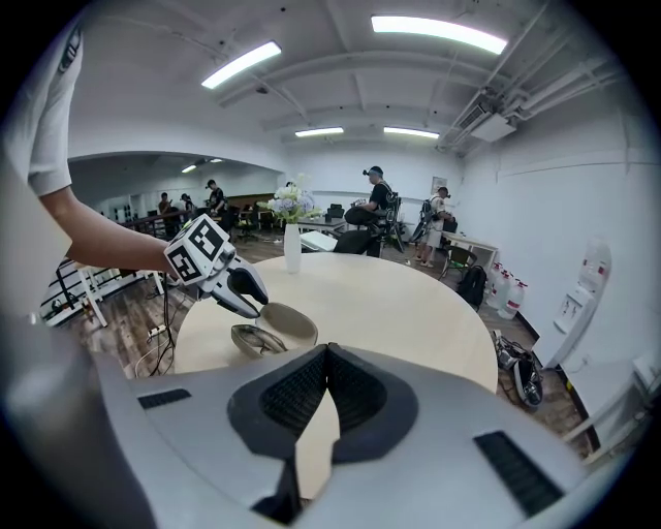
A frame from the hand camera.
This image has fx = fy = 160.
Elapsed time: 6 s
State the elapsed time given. The elapsed time is 6 s.
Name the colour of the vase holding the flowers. The vase is white.
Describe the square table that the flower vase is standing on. The table under the vase is round rather than square, with a pale top.
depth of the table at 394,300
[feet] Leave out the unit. 1.7
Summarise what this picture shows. A wide-angle view over a gripper shows an arm with a second, marker-covered gripper reaching toward an open case on a round table, with a flower vase and several people in the room behind.
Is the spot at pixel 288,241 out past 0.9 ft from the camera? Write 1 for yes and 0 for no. 1
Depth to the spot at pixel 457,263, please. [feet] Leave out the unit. 7.4
